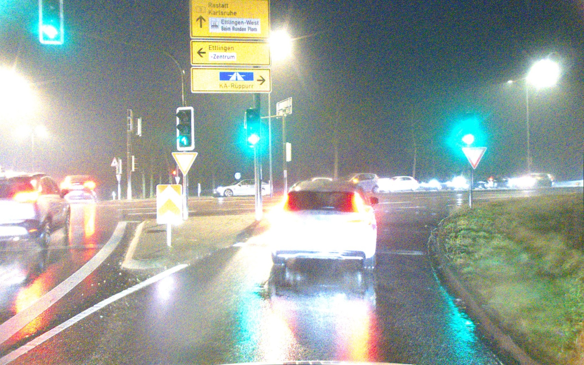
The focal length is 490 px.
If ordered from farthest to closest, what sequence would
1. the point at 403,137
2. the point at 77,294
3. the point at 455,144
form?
the point at 403,137, the point at 455,144, the point at 77,294

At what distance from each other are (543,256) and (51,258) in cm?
912

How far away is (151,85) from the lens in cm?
983

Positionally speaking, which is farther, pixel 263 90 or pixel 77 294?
pixel 263 90

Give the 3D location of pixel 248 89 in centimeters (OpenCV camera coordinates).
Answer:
(-150, -270, 1544)

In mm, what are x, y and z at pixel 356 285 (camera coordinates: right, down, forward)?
(896, 1518, 7378)

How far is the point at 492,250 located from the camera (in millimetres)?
8950

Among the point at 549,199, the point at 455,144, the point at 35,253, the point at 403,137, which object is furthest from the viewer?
the point at 403,137

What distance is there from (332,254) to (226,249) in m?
3.37

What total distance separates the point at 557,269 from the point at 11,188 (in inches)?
382

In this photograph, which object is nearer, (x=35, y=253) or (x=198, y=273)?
(x=198, y=273)

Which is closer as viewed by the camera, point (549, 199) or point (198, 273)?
point (198, 273)

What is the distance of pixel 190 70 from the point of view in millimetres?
15040

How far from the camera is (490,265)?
24.9 feet

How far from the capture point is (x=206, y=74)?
600 inches

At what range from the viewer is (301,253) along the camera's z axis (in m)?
7.69

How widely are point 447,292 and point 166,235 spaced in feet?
22.9

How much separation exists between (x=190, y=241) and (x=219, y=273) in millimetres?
3126

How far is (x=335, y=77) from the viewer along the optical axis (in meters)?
52.7

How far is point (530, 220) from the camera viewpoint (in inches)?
650

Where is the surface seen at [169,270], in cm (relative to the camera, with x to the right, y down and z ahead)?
(-209, 143, 808)

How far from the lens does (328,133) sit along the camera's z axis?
51245mm

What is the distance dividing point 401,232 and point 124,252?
7200mm
